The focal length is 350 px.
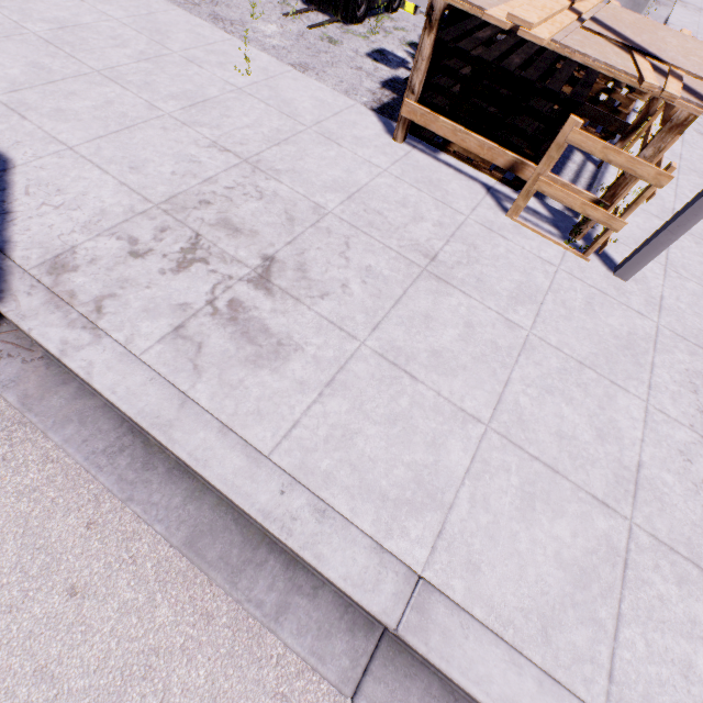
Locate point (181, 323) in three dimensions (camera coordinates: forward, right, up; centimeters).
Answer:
(286, -138, 23)

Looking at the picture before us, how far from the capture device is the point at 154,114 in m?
4.31

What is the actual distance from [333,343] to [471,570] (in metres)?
1.92

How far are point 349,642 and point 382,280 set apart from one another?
2878 mm

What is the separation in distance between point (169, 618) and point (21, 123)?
5017 millimetres

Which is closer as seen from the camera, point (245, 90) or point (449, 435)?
point (449, 435)

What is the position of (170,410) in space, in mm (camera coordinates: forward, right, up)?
(2457, -1263, -411)

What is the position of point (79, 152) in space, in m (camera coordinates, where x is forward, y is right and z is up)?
(3.71, -2.87, 2.10)

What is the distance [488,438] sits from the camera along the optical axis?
2.83 meters

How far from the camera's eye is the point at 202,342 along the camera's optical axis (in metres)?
2.81

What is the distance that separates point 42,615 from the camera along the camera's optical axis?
78.9 inches

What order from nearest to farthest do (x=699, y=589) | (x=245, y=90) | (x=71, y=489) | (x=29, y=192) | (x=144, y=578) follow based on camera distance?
(x=144, y=578) → (x=71, y=489) → (x=699, y=589) → (x=29, y=192) → (x=245, y=90)

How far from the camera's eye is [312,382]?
2.80 metres

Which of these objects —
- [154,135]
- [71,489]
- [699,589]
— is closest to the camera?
[71,489]

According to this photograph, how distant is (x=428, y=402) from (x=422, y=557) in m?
1.12

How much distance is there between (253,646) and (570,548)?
221 cm

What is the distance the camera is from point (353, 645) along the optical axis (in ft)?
7.02

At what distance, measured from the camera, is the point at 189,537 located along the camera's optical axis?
2.27 m

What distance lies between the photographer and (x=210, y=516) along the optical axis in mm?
2354

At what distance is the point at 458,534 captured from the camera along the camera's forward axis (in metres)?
2.41

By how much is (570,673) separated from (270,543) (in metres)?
1.98

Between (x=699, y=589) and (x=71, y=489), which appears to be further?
(x=699, y=589)

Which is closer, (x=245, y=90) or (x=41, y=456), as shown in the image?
(x=41, y=456)
